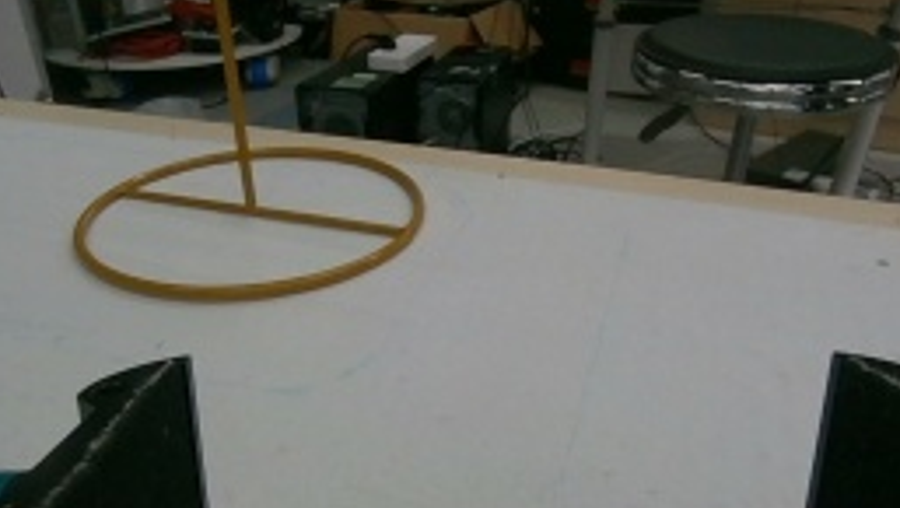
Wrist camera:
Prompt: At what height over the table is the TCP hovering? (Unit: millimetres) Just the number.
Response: 74

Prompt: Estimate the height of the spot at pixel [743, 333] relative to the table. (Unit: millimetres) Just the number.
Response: 0

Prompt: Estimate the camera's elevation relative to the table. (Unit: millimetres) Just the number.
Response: 146

